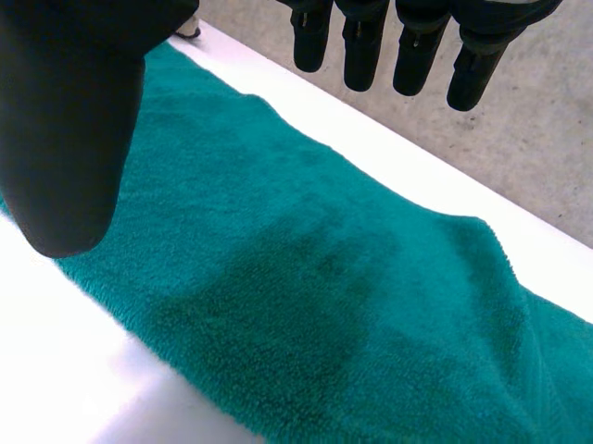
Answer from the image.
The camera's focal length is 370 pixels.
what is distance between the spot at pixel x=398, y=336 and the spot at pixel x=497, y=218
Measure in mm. 342 millimeters
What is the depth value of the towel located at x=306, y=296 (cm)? 22.3 centimeters
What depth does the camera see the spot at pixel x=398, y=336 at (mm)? 217 millimeters
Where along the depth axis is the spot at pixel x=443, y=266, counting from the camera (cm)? 30.5 centimeters
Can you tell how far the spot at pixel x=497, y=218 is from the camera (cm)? 48.0 centimeters
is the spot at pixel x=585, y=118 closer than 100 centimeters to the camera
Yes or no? Yes
